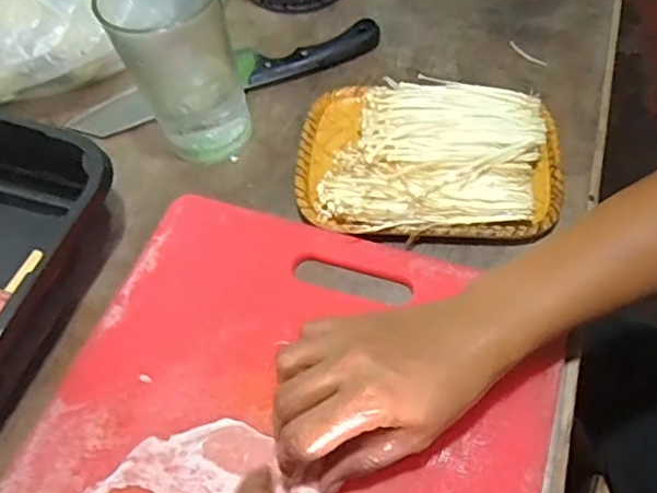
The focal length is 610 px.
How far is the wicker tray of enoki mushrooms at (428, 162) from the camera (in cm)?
43.5
